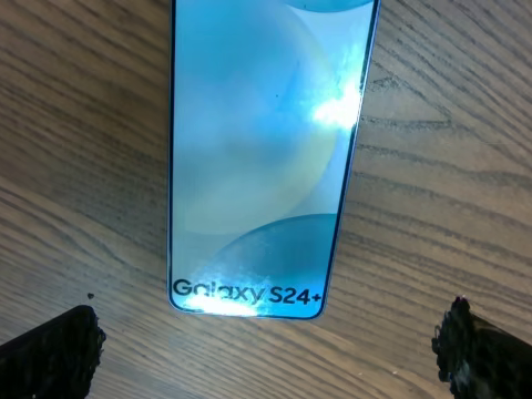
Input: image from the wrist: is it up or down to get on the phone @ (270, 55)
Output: That's a move up.
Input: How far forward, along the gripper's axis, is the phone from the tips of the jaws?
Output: 2.9 inches or so.
